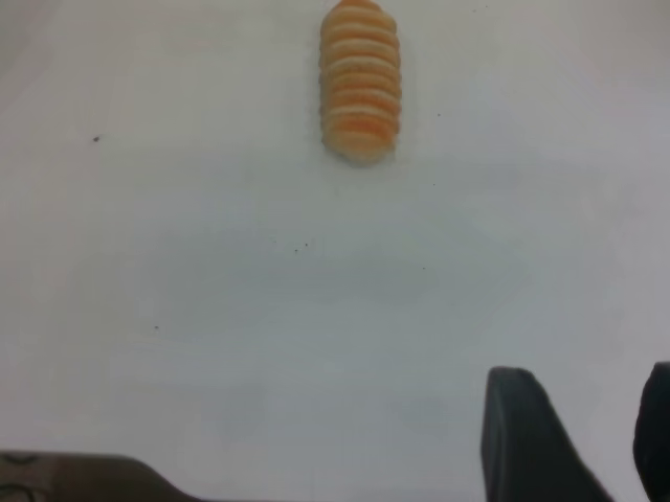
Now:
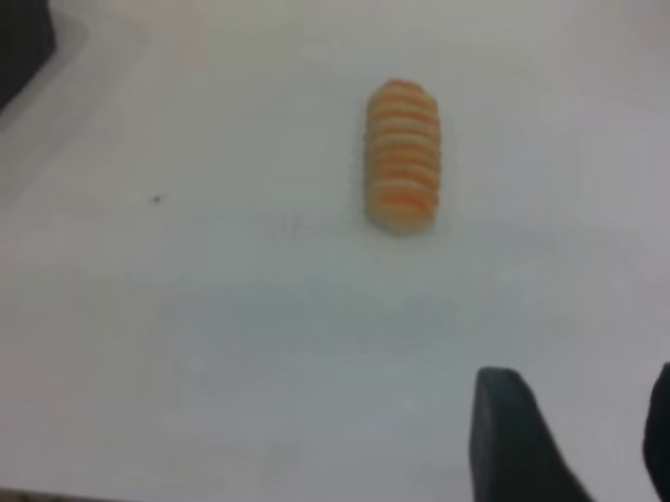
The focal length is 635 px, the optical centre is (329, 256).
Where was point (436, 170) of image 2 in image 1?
[395, 95]
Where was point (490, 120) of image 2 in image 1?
[452, 40]
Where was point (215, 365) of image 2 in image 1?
[170, 311]
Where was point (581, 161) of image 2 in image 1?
[547, 81]
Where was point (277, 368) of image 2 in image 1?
[237, 311]
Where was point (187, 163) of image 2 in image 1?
[129, 97]
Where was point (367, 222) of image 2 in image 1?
[326, 154]
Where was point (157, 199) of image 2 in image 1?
[97, 138]
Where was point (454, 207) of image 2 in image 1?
[417, 134]
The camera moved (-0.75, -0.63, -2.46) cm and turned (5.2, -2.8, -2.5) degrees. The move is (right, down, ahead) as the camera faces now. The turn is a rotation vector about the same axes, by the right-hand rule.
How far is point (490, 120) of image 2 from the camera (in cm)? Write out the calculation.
Match in image 1: (452, 40)
Lens distortion: small
Without the rotation = (452, 40) rotated by (-5.2, 2.8, 2.5) degrees = (489, 107)
Disparity in y = 107 - 120 = -13 px
Pixels from centre = 107 - 256 = -149 px
Depth = (focal length · move down - pixels from centre · move ahead) / disparity = (635 · (-0.63) - (-149) · (-2.46)) / (-13) = (-400.05 - 366.54) / (-13) = -766.59 / (-13) = 59.0 cm
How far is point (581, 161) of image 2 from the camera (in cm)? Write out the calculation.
Match in image 1: (547, 81)
Lens distortion: small
Without the rotation = (547, 81) rotated by (-5.2, 2.8, 2.5) degrees = (584, 149)
Disparity in y = 149 - 161 = -12 px
Pixels from centre = 149 - 256 = -107 px
Depth = (focal length · move down - pixels from centre · move ahead) / disparity = (635 · (-0.63) - (-107) · (-2.46)) / (-12) = (-400.05 - 263.22) / (-12) = -663.27 / (-12) = 55.3 cm
